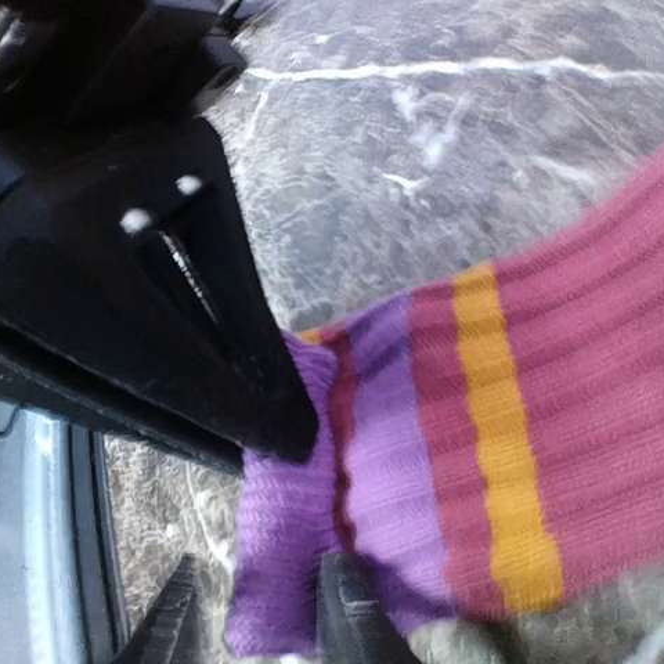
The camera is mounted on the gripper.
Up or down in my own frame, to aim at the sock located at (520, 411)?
up
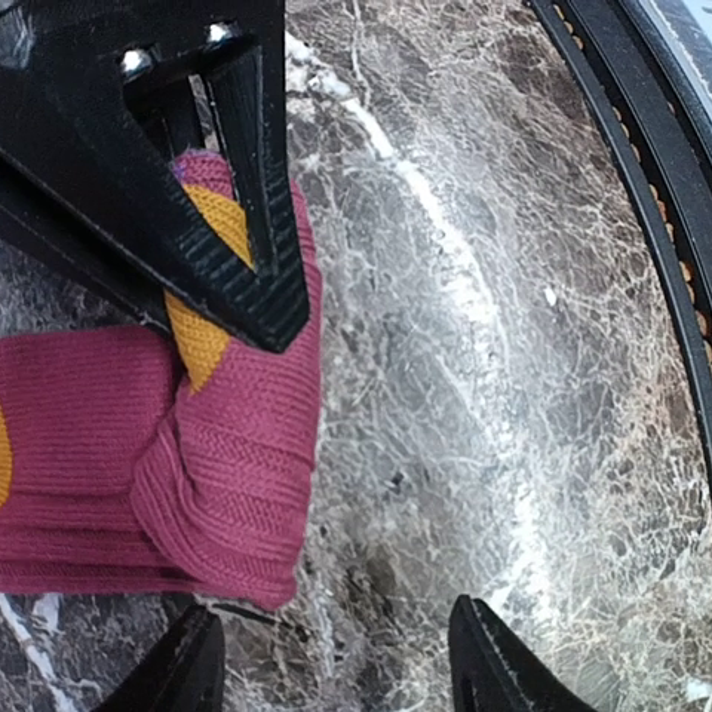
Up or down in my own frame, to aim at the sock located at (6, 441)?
up
